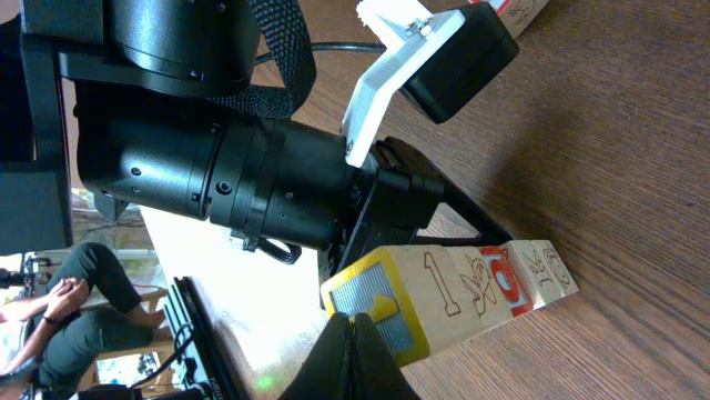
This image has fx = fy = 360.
As seen in the photo, which lies farther from the camera: the point at <413, 118> or the point at <549, 357>?
[a] the point at <549, 357> [b] the point at <413, 118>
b
How far is it from the point at <691, 233> over to the point at <99, 355>?
[a] 0.86 meters [b] 0.46 meters [c] 1.61 meters
c
Would you say the point at <691, 233> is behind the point at <91, 50>, depth-wise, from the camera's view?
[a] Yes [b] No
a
Depth-wise, which is further back, the point at <469, 113> or the point at <223, 239>?
[a] the point at <469, 113> [b] the point at <223, 239>
b
